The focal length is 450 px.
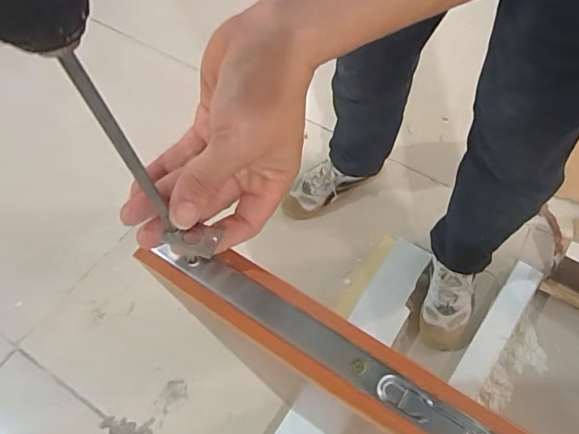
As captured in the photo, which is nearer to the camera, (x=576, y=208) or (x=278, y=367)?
(x=278, y=367)

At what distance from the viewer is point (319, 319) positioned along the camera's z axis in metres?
0.287

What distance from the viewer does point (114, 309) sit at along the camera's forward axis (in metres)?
1.083

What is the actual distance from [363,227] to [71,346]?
68.2cm

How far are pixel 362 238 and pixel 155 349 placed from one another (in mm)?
510

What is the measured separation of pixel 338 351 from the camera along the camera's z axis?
27.2 cm

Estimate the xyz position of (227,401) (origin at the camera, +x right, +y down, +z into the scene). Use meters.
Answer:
(-0.115, 0.365, 0.940)

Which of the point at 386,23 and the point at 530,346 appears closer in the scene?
the point at 386,23

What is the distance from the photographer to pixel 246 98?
25.2 cm

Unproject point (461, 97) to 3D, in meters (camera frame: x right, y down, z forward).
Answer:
(0.483, -0.334, 1.198)

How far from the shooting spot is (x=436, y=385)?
10.03 inches

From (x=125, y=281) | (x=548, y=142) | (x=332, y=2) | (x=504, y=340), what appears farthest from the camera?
(x=125, y=281)

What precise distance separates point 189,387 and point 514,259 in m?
0.756

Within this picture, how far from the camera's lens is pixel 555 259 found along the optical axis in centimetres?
96.8

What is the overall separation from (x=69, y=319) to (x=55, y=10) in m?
1.025

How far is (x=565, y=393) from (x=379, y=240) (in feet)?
1.640

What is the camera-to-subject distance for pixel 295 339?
0.932ft

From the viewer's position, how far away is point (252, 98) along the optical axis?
25.3 centimetres

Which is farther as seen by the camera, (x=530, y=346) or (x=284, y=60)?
(x=530, y=346)

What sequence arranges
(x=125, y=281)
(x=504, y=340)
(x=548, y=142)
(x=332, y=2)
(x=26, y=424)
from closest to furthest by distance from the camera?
(x=332, y=2)
(x=548, y=142)
(x=504, y=340)
(x=26, y=424)
(x=125, y=281)

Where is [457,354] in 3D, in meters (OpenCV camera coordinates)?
(0.344, 0.279, 0.884)

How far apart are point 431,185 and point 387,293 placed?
0.329m

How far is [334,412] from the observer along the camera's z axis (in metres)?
0.862
